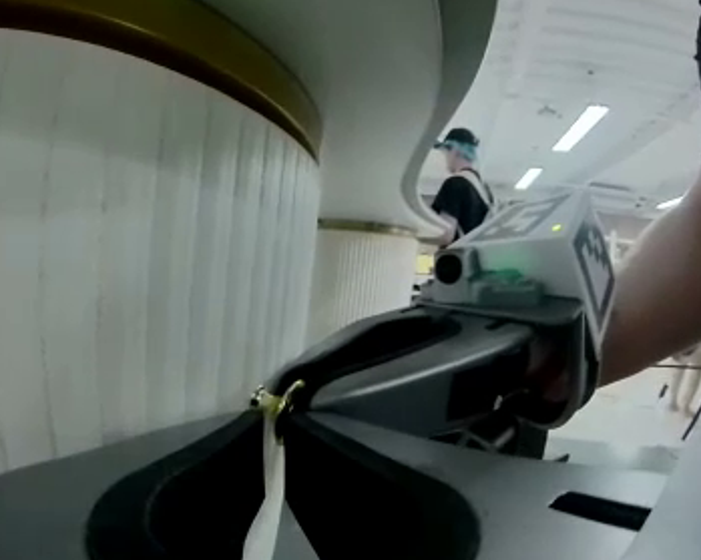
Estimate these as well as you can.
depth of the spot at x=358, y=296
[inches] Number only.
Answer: 29.0
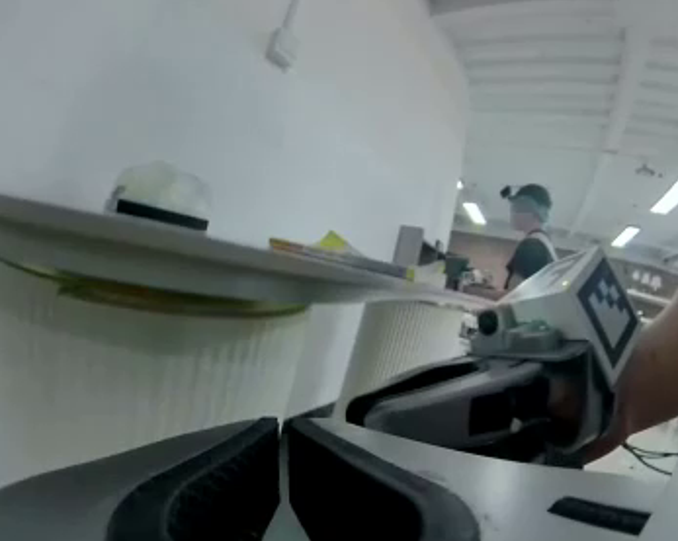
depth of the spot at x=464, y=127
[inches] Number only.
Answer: 93.9
